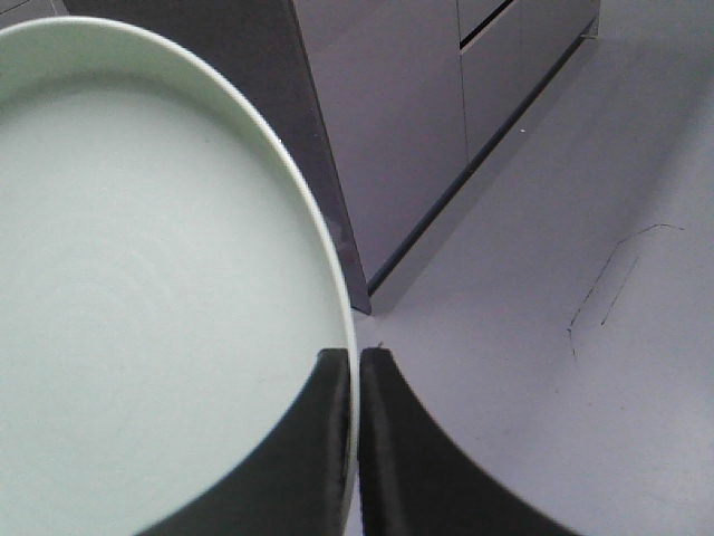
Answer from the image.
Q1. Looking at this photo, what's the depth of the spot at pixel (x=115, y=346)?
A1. ~159 mm

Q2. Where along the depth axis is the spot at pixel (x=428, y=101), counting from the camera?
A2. ~1403 mm

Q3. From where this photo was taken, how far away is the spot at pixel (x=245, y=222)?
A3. ~153 mm

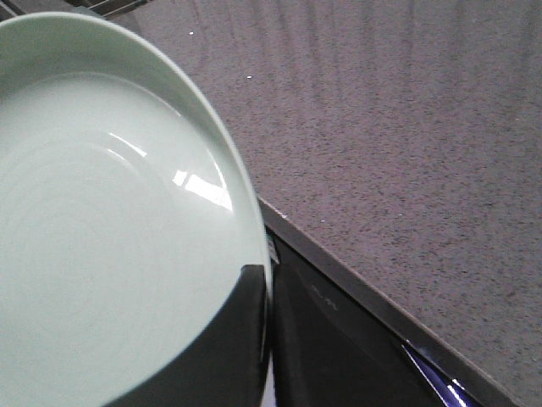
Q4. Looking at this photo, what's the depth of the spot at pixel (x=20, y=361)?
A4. ~158 mm

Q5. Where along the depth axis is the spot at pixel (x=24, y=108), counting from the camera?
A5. ~168 mm

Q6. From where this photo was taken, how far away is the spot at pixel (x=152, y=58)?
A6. ~142 mm

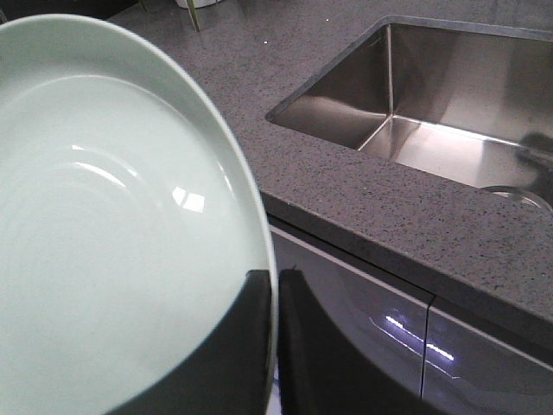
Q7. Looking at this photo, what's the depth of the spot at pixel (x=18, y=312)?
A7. ~152 mm

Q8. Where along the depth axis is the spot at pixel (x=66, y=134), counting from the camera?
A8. ~162 mm

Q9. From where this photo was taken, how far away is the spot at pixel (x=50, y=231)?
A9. ~157 mm

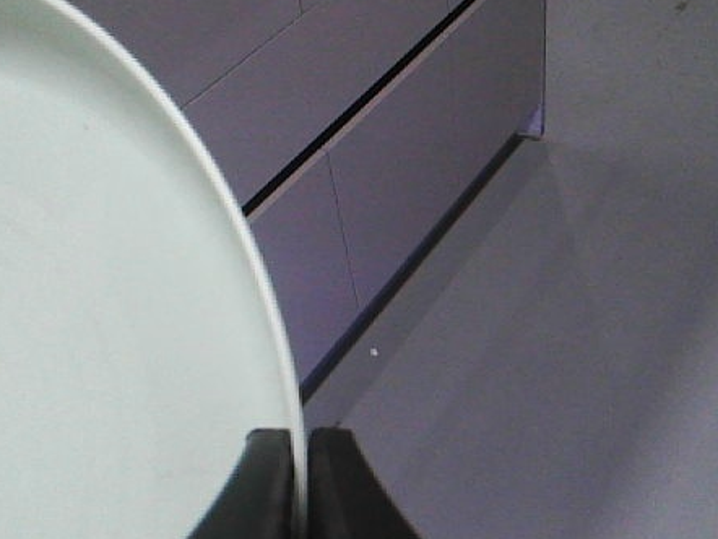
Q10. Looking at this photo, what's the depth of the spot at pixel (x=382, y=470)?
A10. ~1364 mm

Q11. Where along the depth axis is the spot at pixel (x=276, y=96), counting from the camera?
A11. ~1101 mm

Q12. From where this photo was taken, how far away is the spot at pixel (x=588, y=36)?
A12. ~2346 mm

